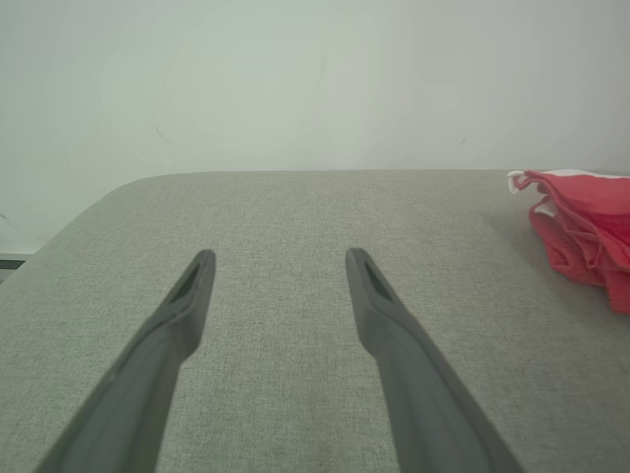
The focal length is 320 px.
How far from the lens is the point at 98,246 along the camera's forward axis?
0.319 m

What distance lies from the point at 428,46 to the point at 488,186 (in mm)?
294

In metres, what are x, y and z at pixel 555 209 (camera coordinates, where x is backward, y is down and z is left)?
(-0.279, -0.022, -0.195)

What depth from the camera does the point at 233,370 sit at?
0.202 meters

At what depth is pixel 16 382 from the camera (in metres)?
0.187

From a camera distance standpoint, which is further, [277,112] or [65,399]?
[277,112]

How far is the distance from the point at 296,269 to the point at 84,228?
0.280 meters

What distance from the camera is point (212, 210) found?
0.368 meters

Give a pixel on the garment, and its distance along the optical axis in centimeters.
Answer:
[618,242], 23.3 centimeters

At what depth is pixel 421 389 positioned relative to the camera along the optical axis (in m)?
0.068

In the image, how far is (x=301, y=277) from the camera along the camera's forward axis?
267mm

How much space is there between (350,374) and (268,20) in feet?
1.865

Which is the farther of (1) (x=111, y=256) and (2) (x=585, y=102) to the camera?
(2) (x=585, y=102)

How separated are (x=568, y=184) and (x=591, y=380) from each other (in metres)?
0.153

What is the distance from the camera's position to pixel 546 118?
0.633m

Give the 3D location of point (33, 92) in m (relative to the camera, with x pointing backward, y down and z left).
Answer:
(-0.573, -0.290, 0.558)

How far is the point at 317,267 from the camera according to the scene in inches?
10.89

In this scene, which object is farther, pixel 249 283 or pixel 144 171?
pixel 144 171
